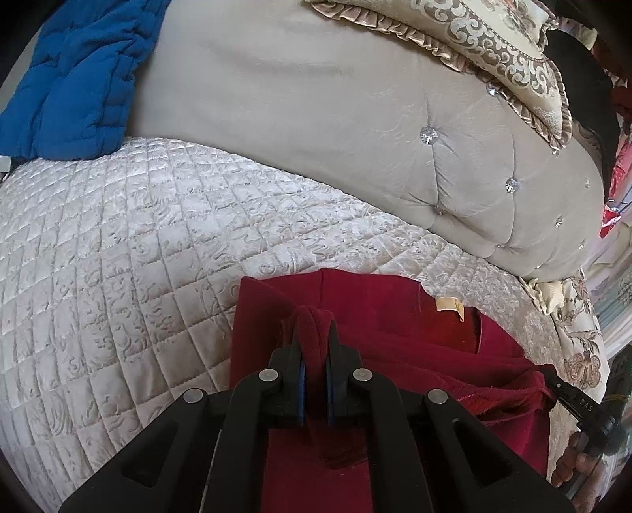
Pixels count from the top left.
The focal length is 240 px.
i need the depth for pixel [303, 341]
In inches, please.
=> Maybe 4.0 in.
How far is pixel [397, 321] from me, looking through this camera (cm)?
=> 20.4 cm or so.
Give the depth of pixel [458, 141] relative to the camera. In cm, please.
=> Maybe 25.4 cm.
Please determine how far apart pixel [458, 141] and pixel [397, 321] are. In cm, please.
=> roughly 25.1 cm
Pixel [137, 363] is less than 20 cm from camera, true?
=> yes
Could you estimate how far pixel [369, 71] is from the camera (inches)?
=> Looks like 8.9 in.
